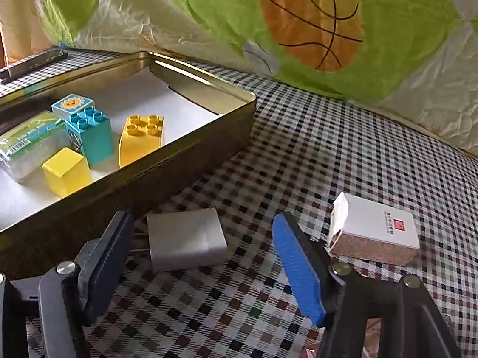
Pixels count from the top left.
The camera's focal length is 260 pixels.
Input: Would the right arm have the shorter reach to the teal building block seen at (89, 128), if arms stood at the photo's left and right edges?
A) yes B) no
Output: B
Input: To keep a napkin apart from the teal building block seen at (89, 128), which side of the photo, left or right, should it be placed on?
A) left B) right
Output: B
